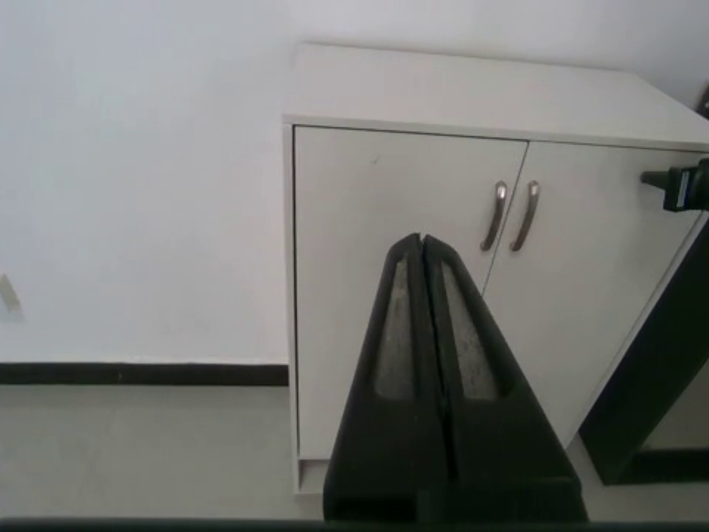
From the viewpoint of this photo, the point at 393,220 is 21 inches away.
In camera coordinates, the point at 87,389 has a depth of 42 inches.
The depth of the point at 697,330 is 29 inches.
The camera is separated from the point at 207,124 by 30 inches.
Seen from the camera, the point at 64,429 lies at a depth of 40 inches.
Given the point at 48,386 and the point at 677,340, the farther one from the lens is the point at 48,386.
